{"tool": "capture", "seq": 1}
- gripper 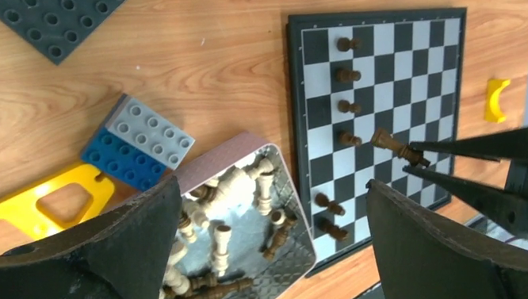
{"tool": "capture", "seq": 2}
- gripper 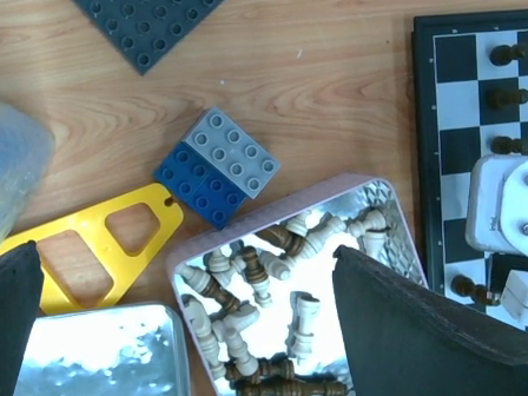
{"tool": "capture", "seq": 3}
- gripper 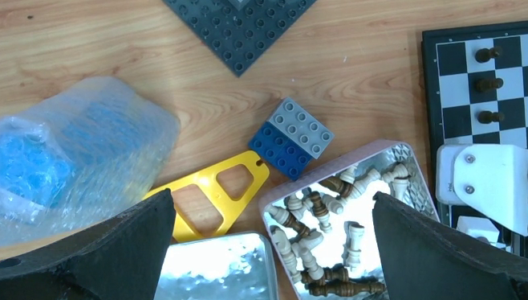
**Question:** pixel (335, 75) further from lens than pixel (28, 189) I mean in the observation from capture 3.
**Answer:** yep

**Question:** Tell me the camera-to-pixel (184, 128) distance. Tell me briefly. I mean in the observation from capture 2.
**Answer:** Roughly 38.0 centimetres from the viewpoint.

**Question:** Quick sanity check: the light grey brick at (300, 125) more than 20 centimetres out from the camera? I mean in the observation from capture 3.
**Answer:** yep

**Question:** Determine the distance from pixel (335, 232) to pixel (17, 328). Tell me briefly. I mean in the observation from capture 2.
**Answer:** Somewhere around 30.6 centimetres.

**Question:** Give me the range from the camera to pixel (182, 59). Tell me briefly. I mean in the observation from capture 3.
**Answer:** 37.3 centimetres or so.

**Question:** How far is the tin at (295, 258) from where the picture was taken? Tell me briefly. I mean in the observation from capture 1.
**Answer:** The depth is 41.7 centimetres.

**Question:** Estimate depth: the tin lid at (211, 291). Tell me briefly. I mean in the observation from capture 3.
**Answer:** Depth: 38.1 centimetres.

